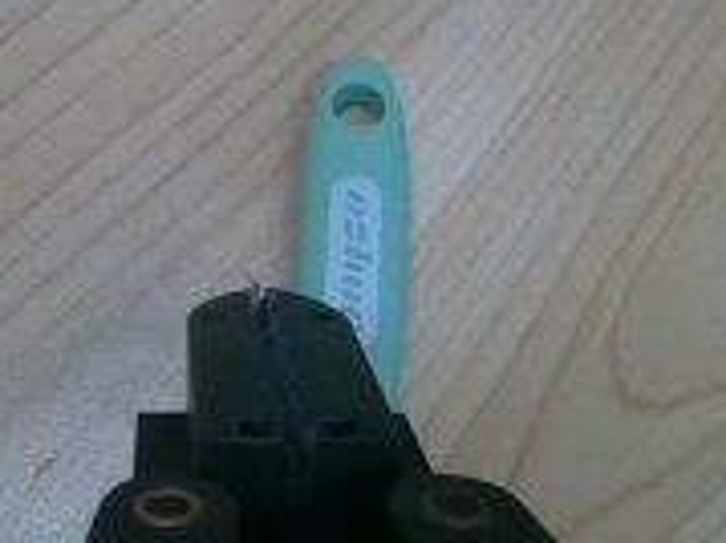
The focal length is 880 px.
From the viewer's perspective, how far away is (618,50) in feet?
0.482

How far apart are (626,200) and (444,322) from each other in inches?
1.31

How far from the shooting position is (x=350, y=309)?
11.8cm

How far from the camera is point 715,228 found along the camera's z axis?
0.452ft

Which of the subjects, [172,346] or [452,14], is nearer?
[172,346]

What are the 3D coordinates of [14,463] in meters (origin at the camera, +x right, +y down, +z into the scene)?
(-0.045, 0.025, 0.107)

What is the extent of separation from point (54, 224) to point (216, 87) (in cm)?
3.3

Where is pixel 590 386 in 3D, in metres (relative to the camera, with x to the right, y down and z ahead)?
(0.029, 0.016, 0.126)

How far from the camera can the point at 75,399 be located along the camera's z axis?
11.2 cm

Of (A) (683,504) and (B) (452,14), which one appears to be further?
(B) (452,14)

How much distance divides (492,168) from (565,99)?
1.7 centimetres

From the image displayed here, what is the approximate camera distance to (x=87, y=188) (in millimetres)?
123

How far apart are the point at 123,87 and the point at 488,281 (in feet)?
0.198

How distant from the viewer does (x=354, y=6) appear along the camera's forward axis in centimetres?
14.2

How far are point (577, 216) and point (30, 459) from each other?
0.084 m

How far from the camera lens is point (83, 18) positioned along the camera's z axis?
5.25 inches

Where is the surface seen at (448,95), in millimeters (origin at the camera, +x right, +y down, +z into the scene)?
(12, -26, 139)

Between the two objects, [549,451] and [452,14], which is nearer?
[549,451]

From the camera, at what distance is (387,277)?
12.2 cm

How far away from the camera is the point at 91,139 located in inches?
4.97

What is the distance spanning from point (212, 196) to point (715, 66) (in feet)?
0.260
